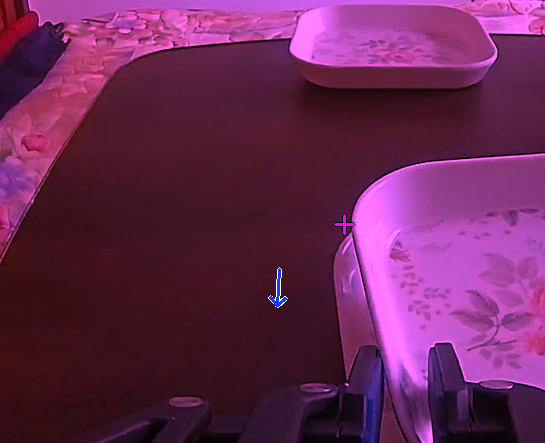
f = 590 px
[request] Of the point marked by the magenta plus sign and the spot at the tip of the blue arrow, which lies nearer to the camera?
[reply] the spot at the tip of the blue arrow
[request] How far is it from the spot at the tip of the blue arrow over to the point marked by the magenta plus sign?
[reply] 5.9 centimeters
